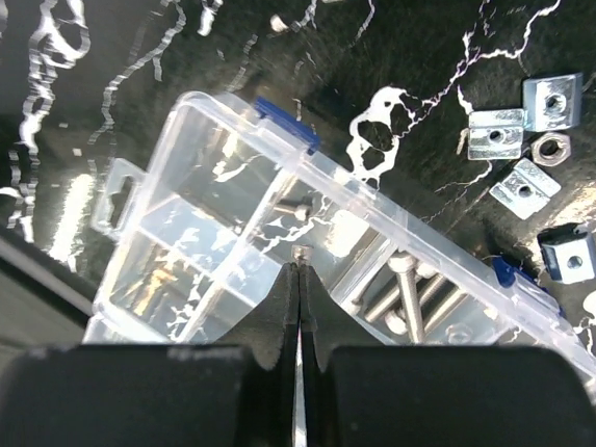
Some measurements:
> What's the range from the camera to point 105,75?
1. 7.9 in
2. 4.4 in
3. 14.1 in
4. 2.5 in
1.
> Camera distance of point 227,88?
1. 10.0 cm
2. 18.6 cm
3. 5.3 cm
2.
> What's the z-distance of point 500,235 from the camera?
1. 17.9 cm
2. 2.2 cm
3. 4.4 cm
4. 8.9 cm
1.
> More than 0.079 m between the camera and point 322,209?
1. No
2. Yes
2.
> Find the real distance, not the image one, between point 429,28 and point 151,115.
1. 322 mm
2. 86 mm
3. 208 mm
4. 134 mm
4.
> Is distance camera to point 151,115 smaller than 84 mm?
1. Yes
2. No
2.
